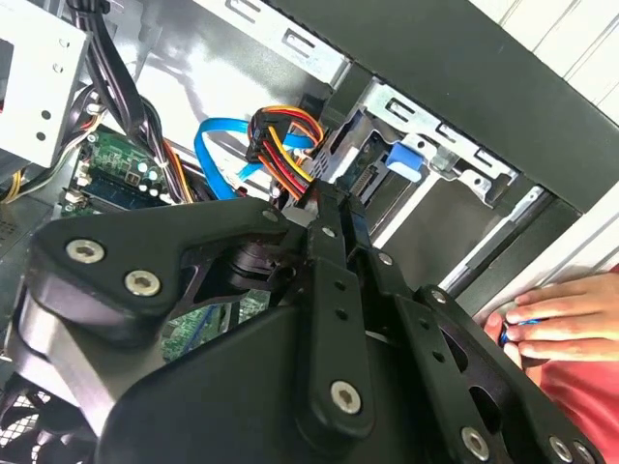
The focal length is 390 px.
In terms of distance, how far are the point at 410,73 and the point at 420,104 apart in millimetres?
13

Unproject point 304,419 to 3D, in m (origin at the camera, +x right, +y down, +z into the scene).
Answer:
(-0.001, 0.030, 0.060)

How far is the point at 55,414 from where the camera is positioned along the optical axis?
33.4cm

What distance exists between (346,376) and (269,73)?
0.917 ft

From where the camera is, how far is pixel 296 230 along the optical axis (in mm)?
123

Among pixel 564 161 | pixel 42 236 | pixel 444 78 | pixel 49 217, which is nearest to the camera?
pixel 42 236

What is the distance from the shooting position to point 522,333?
41.9 centimetres

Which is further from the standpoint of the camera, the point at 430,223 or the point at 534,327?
the point at 534,327

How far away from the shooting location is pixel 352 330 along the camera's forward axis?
7.9 cm

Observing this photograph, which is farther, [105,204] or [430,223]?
[105,204]

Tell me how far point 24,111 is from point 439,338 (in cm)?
17.1

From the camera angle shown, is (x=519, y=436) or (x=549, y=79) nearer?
(x=519, y=436)

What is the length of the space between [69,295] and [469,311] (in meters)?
0.194

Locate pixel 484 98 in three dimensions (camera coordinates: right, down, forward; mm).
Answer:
(68, -51, 147)

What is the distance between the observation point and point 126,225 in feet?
0.258

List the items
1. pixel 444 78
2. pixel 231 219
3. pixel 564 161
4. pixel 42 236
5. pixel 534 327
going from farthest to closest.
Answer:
1. pixel 534 327
2. pixel 564 161
3. pixel 444 78
4. pixel 231 219
5. pixel 42 236

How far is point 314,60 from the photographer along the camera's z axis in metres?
0.141

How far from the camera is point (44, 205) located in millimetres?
339

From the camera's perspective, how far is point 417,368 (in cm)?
7.9

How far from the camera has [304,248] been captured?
11.4 cm

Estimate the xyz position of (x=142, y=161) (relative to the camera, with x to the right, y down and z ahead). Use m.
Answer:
(-0.136, -0.056, 0.316)

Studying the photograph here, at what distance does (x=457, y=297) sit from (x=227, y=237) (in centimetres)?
14.9

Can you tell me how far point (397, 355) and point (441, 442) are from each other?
27mm
